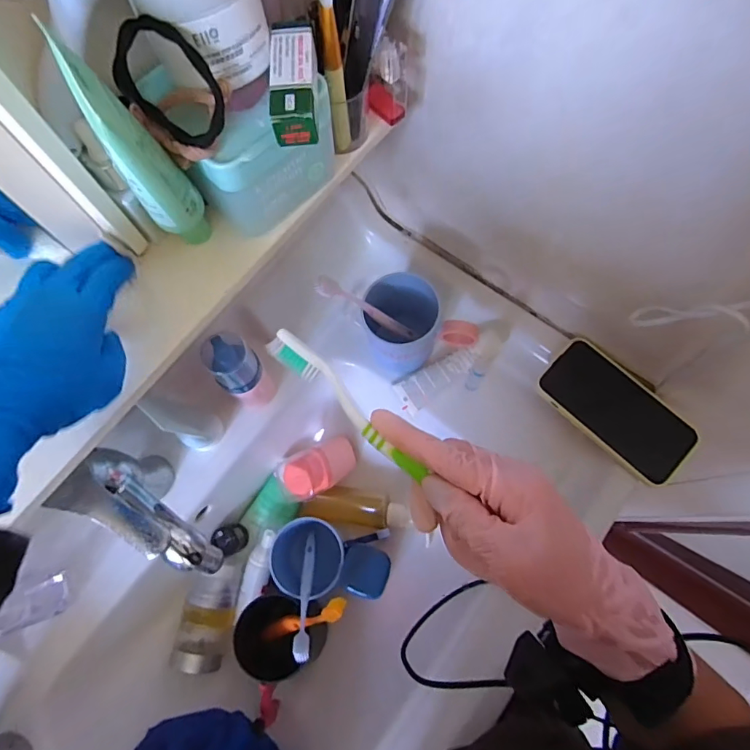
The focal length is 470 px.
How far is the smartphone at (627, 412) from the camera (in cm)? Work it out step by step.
Edges: (555, 359), (681, 465)
Physical span across the view ≈ 17.7 cm
Apparent span = √((681 - 555)² + (465 - 359)²) = 165 px
Distance from the camera = focal length · physical span / apparent span = 470 · 17.7 / 165 = 50.4 cm
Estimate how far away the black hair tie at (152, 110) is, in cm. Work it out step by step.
Edges: (117, 36), (224, 124)
Physical span across the view ≈ 7.6 cm
Apparent span = √((224 - 117)² + (124 - 36)²) = 139 px
Distance from the camera = focal length · physical span / apparent span = 470 · 7.6 / 139 = 25.7 cm
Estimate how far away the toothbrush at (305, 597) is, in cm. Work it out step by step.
Edges: (307, 535), (300, 665)
Physical span across the view ≈ 14.6 cm
Apparent span = √((307 - 300)² + (665 - 535)²) = 130 px
Distance from the camera = focal length · physical span / apparent span = 470 · 14.6 / 130 = 52.8 cm
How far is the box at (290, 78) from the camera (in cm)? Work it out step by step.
Edges: (291, 25), (294, 146)
Physical span across the view ≈ 7.0 cm
Apparent span = √((294 - 291)² + (146 - 25)²) = 121 px
Distance from the camera = focal length · physical span / apparent span = 470 · 7.0 / 121 = 27.2 cm
